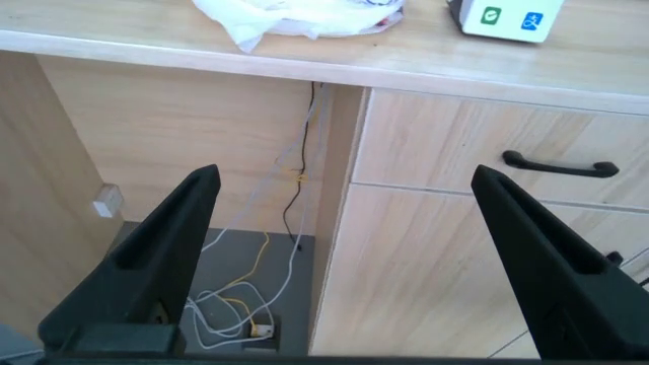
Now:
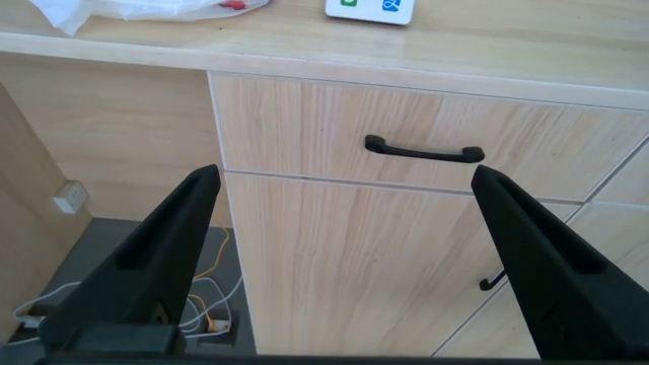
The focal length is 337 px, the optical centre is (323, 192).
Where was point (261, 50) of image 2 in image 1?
[426, 68]
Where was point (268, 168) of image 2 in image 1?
[396, 180]
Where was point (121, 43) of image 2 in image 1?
[299, 60]
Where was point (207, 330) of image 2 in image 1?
[250, 334]
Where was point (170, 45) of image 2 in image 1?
[342, 62]
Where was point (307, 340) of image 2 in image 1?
[366, 344]
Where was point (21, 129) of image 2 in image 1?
[68, 133]
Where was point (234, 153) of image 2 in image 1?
[369, 166]
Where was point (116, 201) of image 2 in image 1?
[151, 205]
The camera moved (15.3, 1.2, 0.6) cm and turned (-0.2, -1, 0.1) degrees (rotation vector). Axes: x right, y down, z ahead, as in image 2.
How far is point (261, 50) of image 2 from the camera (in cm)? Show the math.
Match in image 1: (426, 68)
Lens distortion: small
Without the rotation = (426, 68) rotated by (0.2, 1, -0.1) degrees = (432, 66)
Disparity in x = 432 − 261 = 171 px
Pixels from centre = 432 − 323 = 109 px
Depth = (focal length × move right − pixels from centre × move ahead) / disparity = (337 × 15.3 − 109 × 0.6) / 171 = (5156.1 − 65.4) / 171 = 5090.7 / 171 = 29.8 cm
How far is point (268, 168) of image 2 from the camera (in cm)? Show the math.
Match in image 1: (396, 180)
Lens distortion: small
Without the rotation = (396, 180) rotated by (0.2, 1, -0.1) degrees = (402, 179)
Disparity in x = 402 − 268 = 134 px
Pixels from centre = 402 − 323 = 79 px
Depth = (focal length × move right − pixels from centre × move ahead) / disparity = (337 × 15.3 − 79 × 0.6) / 134 = (5156.1 − 47.4) / 134 = 5108.7 / 134 = 38.1 cm
